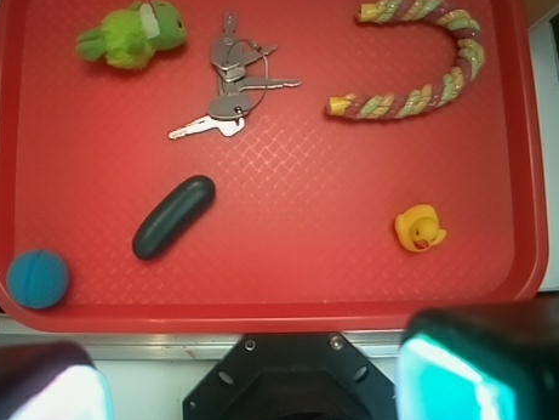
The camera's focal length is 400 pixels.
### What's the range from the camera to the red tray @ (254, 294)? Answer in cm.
29.0cm.

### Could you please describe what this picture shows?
A red tray seen from above holds a bunch of keys, a green plush toy, a curved twisted rope, a dark elongated object, a blue ball and a yellow rubber duck, with parts of a gripper at the bottom edge.

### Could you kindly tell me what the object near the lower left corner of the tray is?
A blue ball.

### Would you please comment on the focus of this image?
The items on the tray are fairly sharp, while the gripper's fingertips in the bottom corners are blurry.

